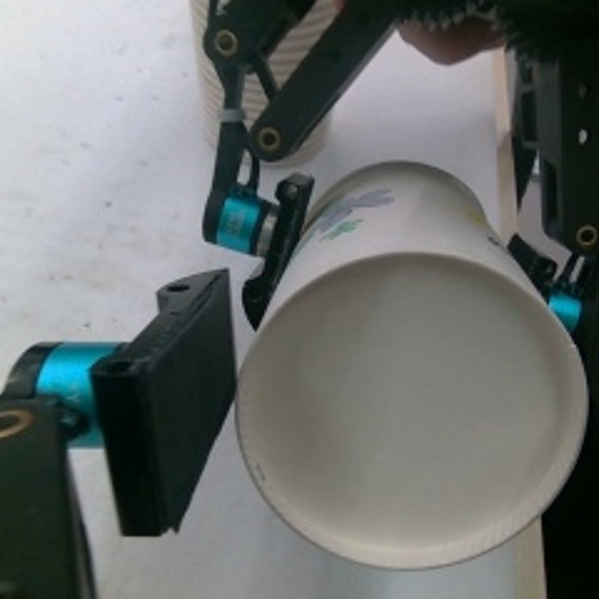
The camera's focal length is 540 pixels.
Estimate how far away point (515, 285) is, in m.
0.072
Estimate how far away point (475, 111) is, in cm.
34.9
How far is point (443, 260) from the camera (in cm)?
7.1
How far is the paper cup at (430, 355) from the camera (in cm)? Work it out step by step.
True span ≈ 4.8 cm
Endpoints: (253, 476), (532, 287)
Apparent span = √((532 - 253)² + (476 - 287)²) = 337 px
Distance from the camera = focal length · true span / apparent span = 540 · 4.8 / 337 = 7.7 cm
